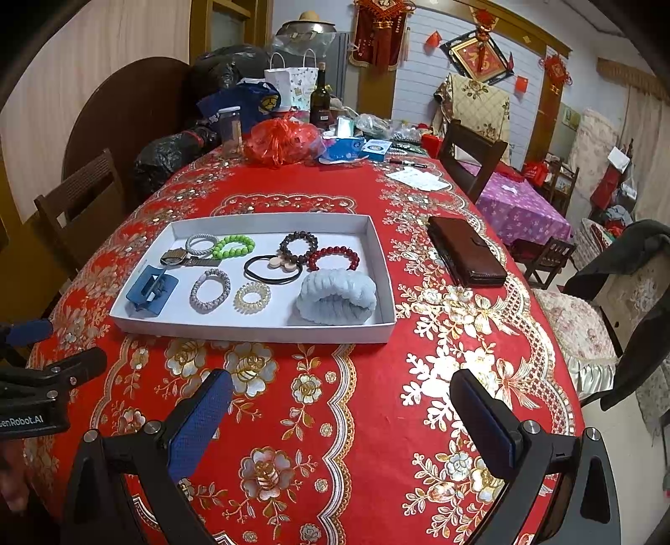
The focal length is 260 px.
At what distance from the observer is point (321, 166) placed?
2.073 feet

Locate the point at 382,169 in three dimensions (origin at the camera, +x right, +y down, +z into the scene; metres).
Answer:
(0.127, -0.355, 0.643)

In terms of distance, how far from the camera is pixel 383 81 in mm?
1874

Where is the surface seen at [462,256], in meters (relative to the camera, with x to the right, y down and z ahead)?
(0.187, -0.062, 0.348)

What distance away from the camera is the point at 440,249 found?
38.3 cm

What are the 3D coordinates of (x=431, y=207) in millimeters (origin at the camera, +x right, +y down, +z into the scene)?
(201, -191, 497)

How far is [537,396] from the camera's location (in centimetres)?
21.3

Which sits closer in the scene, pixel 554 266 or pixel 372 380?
pixel 372 380

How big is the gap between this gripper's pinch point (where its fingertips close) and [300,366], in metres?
0.121

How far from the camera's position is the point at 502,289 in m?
0.332

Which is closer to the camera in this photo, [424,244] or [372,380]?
[372,380]

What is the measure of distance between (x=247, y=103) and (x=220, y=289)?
74.5cm

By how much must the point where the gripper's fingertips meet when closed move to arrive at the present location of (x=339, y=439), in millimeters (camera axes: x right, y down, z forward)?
(1, 82, 65)

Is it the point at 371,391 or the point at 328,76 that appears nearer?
the point at 371,391

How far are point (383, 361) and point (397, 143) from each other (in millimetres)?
916

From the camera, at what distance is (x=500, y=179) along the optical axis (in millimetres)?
1834

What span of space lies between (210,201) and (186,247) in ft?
0.662

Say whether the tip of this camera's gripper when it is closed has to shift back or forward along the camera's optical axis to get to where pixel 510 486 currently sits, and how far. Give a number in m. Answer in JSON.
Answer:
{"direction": "back", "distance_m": 0.090}

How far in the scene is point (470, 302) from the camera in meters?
0.310

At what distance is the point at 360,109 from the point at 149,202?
95.84 inches

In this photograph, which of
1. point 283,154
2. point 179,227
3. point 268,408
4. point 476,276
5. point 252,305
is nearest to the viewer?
point 268,408

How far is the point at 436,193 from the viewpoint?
0.555m

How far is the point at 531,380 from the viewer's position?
0.229 metres

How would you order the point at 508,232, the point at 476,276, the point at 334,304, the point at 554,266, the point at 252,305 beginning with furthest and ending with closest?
1. the point at 508,232
2. the point at 554,266
3. the point at 476,276
4. the point at 252,305
5. the point at 334,304

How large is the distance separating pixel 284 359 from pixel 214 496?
15.1cm

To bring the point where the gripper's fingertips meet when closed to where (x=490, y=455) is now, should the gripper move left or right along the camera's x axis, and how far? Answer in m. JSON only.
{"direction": "right", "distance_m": 0.048}

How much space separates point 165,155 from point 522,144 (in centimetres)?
347.4
